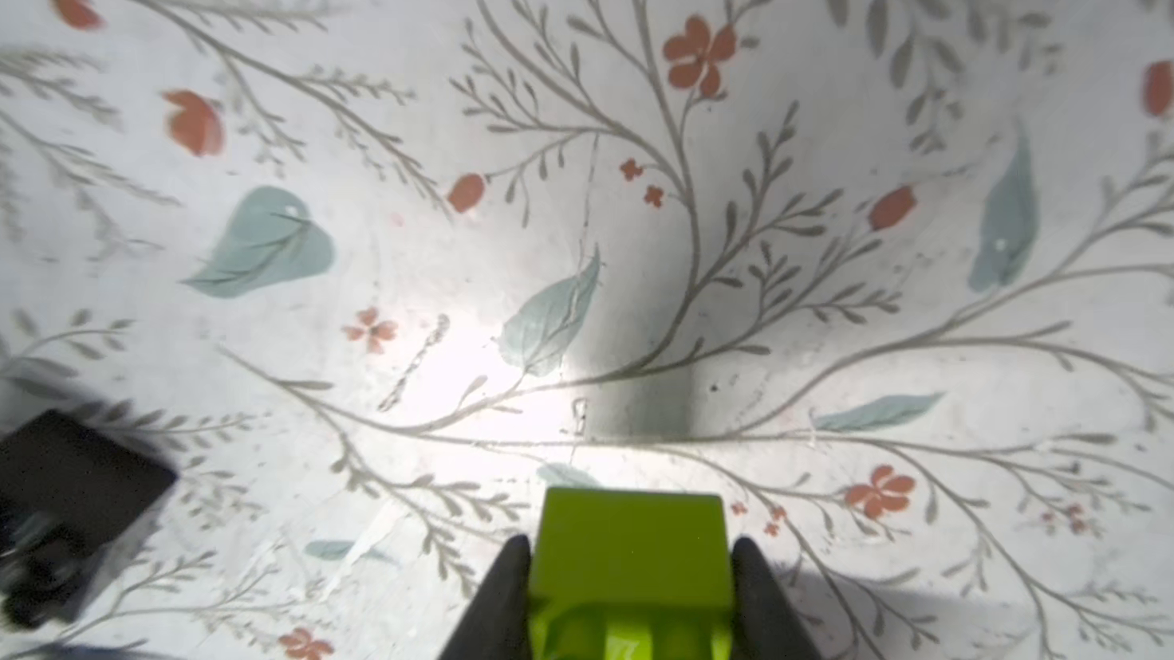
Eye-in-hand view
width of the lime green square lego brick located at (x=630, y=548) in scene = 1.8cm
approx. length of the lime green square lego brick located at (x=630, y=548) = 3.1cm
lens-to-lime green square lego brick located at (x=630, y=548) distance = 8.8cm
